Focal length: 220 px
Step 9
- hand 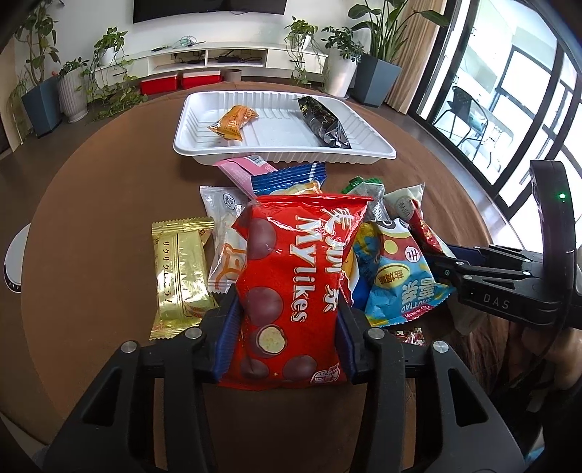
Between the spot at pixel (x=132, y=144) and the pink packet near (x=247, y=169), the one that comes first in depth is the pink packet near (x=247, y=169).
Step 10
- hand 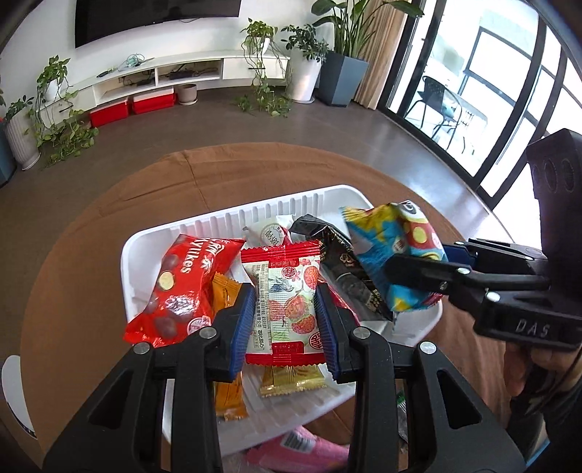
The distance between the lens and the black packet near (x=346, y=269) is 20.7 centimeters.
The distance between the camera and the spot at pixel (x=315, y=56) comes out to 158.7 centimeters.
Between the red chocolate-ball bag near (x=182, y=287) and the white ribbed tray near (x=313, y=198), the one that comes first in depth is the red chocolate-ball bag.
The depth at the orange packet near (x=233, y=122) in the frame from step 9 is 28.7 centimeters.
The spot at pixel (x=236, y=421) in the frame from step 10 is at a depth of 12.6 centimeters.
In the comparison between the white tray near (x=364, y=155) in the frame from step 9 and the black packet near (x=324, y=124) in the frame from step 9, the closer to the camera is the white tray.
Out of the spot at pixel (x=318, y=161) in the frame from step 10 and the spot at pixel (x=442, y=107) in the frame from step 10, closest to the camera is the spot at pixel (x=318, y=161) in the frame from step 10.
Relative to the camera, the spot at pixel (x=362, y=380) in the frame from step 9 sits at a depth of 6.0 centimeters.
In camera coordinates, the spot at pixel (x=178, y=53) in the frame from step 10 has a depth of 128.3 centimeters.
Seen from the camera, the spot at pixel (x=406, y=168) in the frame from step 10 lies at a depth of 162.0 centimeters.
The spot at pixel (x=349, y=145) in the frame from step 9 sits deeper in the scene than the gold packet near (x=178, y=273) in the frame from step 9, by 17.5 centimeters.
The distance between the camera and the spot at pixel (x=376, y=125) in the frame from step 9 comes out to 46.2 centimeters.
